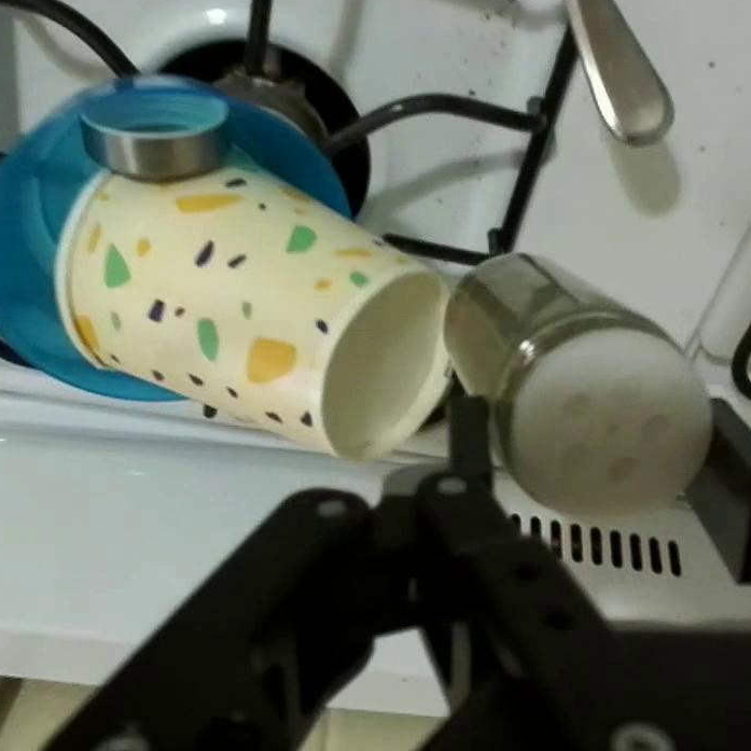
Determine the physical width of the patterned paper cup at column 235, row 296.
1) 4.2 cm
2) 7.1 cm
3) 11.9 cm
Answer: 2
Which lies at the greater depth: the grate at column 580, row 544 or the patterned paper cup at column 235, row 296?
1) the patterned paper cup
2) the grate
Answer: 2
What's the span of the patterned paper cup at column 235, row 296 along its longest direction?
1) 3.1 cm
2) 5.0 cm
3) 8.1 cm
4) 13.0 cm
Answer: 4
